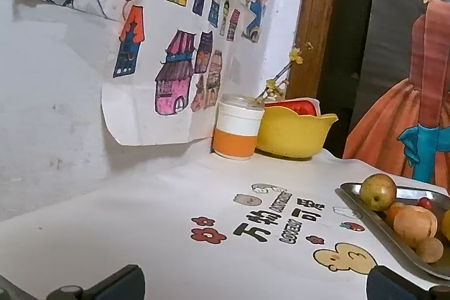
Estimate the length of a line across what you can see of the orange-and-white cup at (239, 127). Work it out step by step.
Physical size ≈ 7.7 cm
Opposite edges: (216, 123), (258, 131)
Size in the image = √((258 − 216)² + (131 − 123)²) = 43 px
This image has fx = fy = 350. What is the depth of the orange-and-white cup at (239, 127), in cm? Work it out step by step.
Depth = focal length × physical size / size in the image = 350 × 7.7 / 43 = 62.7 cm
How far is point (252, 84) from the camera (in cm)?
80.8
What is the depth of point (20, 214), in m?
0.24
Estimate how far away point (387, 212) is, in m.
0.41
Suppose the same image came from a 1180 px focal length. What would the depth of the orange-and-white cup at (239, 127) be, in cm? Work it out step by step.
Depth = focal length × physical size / size in the image = 1180 × 7.7 / 43 = 211.3 cm
